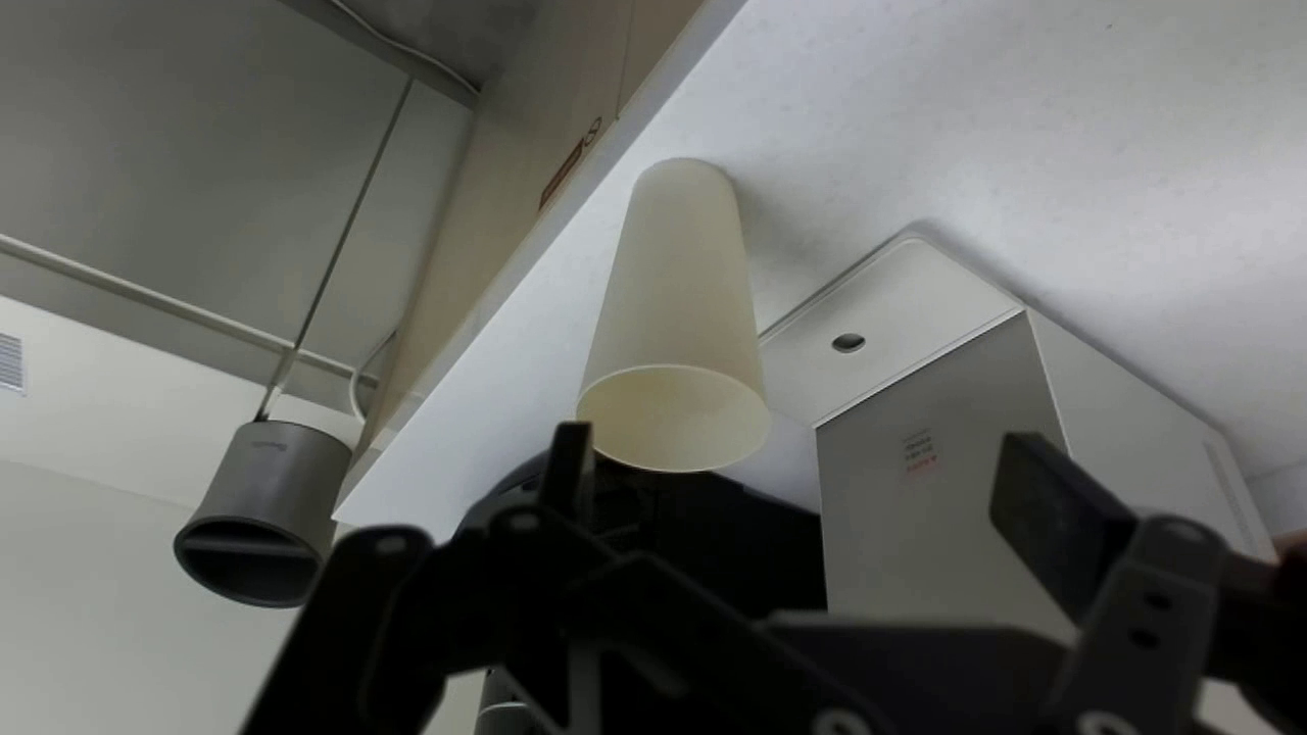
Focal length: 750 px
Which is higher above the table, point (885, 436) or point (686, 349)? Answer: point (686, 349)
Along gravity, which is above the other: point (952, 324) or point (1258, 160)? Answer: point (952, 324)
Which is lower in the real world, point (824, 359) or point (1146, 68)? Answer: point (1146, 68)
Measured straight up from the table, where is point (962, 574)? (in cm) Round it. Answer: 17 centimeters
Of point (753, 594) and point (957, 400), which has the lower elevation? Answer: point (957, 400)
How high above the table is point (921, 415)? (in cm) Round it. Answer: 6 centimeters
